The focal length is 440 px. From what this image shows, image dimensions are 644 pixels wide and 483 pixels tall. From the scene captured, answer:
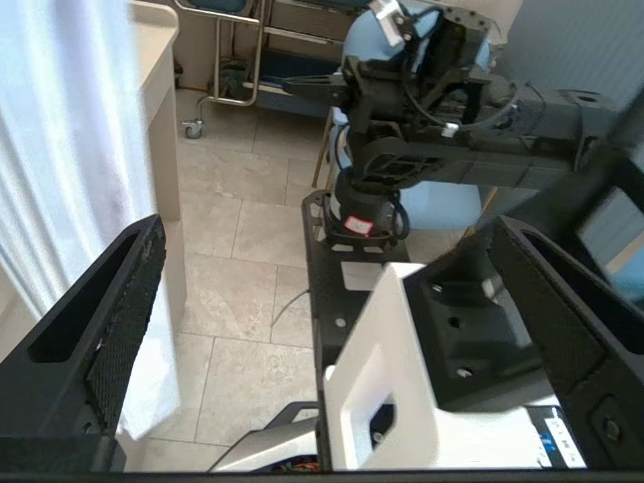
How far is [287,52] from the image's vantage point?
2083 mm

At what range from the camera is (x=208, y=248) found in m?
1.628

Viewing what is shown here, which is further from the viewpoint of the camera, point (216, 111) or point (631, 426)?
point (216, 111)

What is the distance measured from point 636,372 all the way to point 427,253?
1.838m

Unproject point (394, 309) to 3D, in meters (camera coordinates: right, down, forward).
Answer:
(0.050, 0.047, 0.305)

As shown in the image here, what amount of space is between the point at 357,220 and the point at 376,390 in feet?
0.915

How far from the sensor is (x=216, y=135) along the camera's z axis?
2.102 meters

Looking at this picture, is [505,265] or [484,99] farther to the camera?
[484,99]

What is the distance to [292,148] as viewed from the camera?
2.175 m

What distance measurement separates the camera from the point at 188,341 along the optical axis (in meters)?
1.352

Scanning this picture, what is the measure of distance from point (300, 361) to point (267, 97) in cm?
127.5

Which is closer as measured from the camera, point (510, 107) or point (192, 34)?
point (510, 107)

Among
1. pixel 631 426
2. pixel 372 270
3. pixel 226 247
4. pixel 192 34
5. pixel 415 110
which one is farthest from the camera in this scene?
pixel 192 34

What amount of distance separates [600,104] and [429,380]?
495mm

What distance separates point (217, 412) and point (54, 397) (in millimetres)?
1284

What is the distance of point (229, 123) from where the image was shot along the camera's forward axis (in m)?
2.204

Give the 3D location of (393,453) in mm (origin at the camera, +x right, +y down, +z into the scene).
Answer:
(47, 141, 290)

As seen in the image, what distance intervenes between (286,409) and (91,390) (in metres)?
1.065

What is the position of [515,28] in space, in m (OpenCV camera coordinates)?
(0.786, -0.870, 1.833)

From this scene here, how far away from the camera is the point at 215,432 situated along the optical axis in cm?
119.4

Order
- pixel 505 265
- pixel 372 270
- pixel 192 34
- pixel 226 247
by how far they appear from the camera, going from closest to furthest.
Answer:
pixel 505 265 < pixel 372 270 < pixel 226 247 < pixel 192 34

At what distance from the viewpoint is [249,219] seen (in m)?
1.787

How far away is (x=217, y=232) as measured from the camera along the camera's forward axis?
5.550 ft
